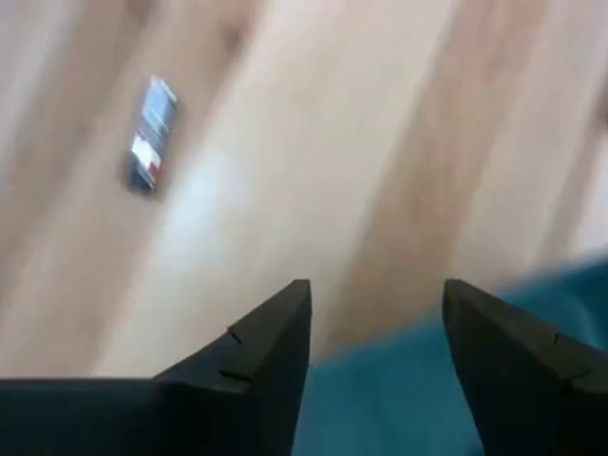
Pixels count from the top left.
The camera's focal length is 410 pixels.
* **front-most of the surface at column 212, row 366, the surface at column 214, row 222:** the surface at column 212, row 366
* **depth of the surface at column 371, row 219:** 20 centimeters
* **the surface at column 389, row 421 camera depth:** 19 centimeters
* **camera range to the surface at column 587, row 166:** 20 centimeters
* **dist the surface at column 275, row 27 to the surface at column 371, row 219:** 11 centimeters
* **the surface at column 540, row 369 camera distance:** 6 centimeters
* **measured depth of the surface at column 275, row 27:** 20 centimeters
